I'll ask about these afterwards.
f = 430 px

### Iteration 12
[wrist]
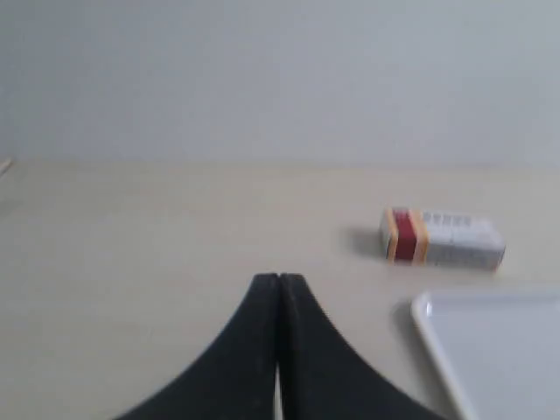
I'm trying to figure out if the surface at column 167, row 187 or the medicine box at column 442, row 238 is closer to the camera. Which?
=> The medicine box at column 442, row 238.
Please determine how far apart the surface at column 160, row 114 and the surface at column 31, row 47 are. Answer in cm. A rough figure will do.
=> 19 cm.
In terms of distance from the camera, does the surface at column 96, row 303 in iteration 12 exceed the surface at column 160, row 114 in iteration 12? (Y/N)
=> N.
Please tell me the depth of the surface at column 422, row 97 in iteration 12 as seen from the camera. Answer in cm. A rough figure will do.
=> 66 cm.

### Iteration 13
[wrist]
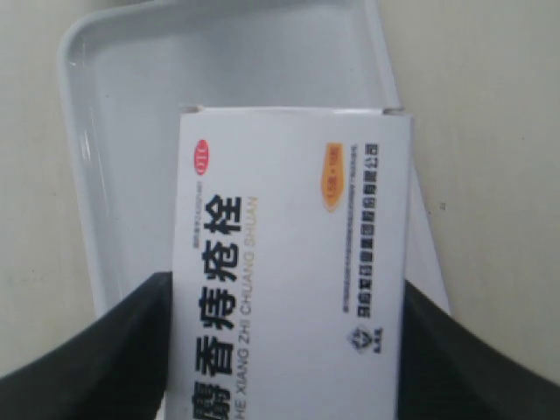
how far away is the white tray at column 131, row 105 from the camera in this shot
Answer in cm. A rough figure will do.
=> 27 cm.
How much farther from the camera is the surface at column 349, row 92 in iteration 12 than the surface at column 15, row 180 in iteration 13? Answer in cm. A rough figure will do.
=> 38 cm.
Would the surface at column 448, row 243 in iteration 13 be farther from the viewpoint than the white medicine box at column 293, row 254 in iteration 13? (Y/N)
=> Y.
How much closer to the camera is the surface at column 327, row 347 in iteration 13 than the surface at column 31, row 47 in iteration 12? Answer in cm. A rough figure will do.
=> 49 cm.
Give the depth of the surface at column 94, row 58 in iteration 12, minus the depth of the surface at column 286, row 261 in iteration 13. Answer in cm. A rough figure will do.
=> 50 cm.
